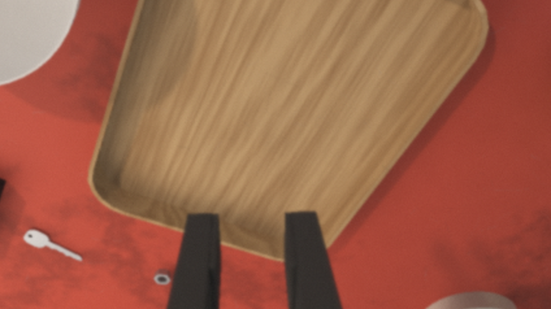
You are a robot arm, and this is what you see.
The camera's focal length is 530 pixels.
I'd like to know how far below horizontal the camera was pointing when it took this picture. 52°
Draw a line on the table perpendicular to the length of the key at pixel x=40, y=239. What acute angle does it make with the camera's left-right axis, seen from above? 47°
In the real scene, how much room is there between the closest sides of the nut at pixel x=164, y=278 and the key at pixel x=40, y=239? 63 mm
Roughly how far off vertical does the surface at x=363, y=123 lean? 90°
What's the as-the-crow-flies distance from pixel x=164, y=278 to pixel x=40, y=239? 109 mm
